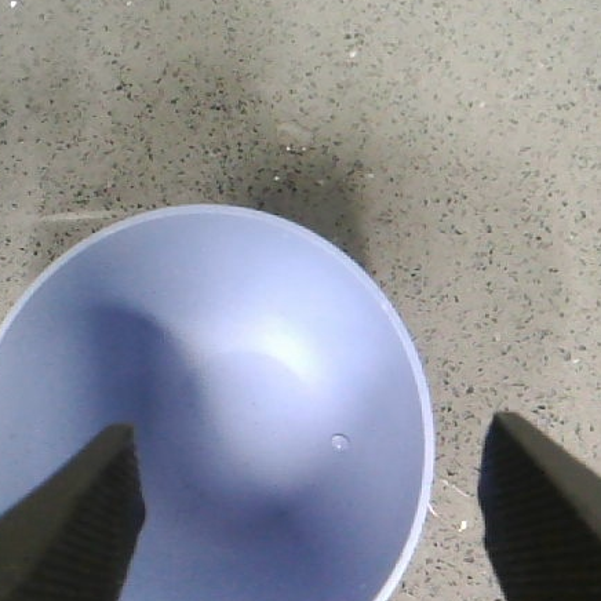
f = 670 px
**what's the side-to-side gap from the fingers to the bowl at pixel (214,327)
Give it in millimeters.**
That's 40 mm to the left.

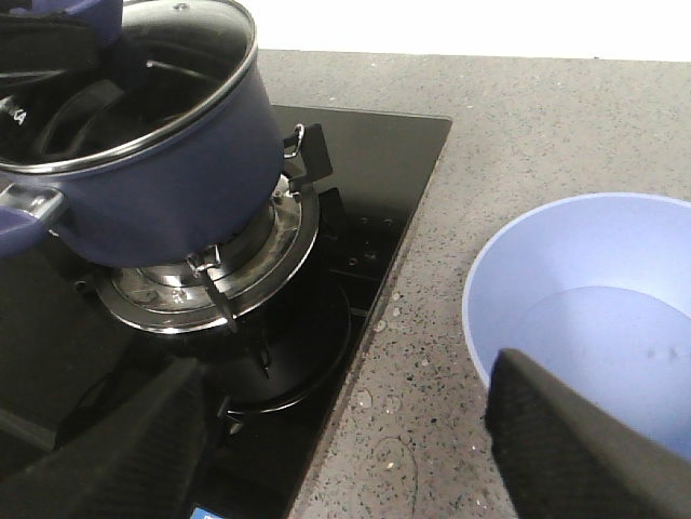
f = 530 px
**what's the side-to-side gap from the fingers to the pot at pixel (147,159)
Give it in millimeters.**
That's 97 mm to the left.

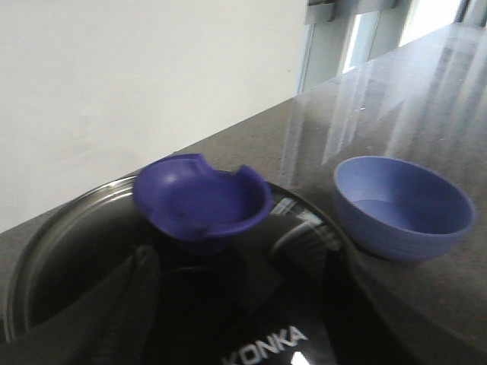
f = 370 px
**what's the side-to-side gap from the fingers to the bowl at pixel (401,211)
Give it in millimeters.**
That's 199 mm to the right.

